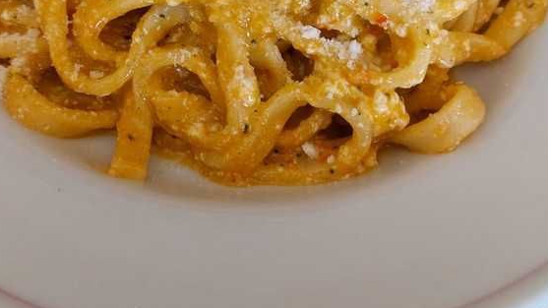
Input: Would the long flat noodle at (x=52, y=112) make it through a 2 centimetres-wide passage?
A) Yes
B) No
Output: A
